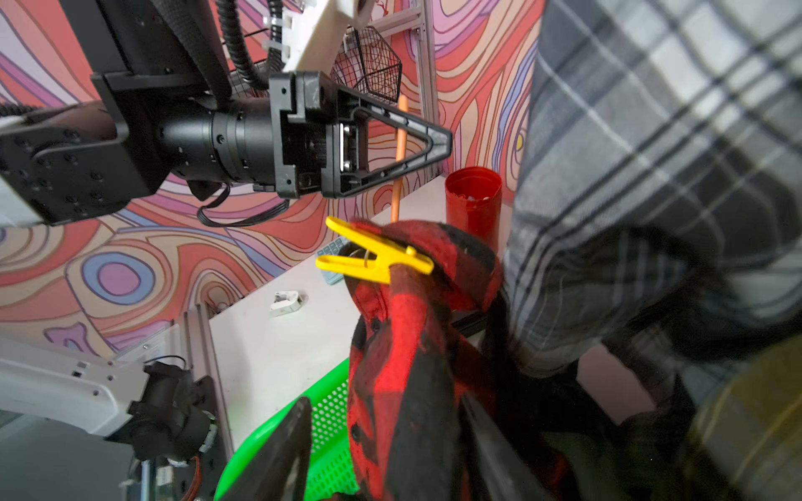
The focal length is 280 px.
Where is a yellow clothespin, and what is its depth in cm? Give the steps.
Position in the image: (371, 270)
Edges: (370, 280), (381, 237)
Size in pixels = √((381 - 370)² + (280 - 237)²) = 44 px
True size ≈ 2.1 cm
Depth = focal length × true size / size in pixels = 280 × 2.1 / 44 = 13.4 cm
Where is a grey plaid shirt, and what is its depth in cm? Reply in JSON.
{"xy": [700, 192], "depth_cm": 7.0}
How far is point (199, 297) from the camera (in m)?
0.662
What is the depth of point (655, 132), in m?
0.070
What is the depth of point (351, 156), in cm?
19.3
